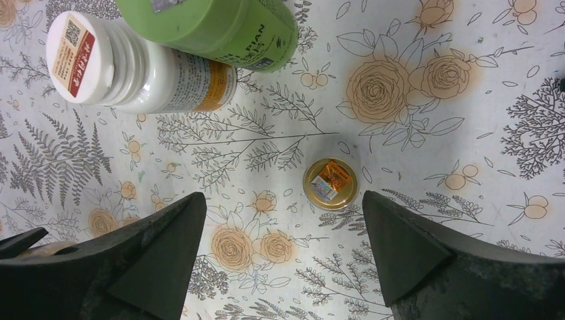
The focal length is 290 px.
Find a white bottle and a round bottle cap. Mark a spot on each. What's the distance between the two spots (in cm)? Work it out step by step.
White bottle: pixel (112, 69), depth ≈ 12.0 cm
Round bottle cap: pixel (77, 46), depth ≈ 12.2 cm
Offset in the image plane ≈ 2.0 cm
Depth offset = 12.2 - 12.0 = 0.2 cm
Straight-line distance = sqrt(offset in the image plane^2 + depth offset^2) = sqrt(2.0^2 + 0.2^2) = 2.0 cm
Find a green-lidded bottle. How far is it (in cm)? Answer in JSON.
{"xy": [240, 33], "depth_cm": 12.9}
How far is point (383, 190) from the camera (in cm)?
20.1
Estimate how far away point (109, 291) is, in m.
0.070
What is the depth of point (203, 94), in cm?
18.3
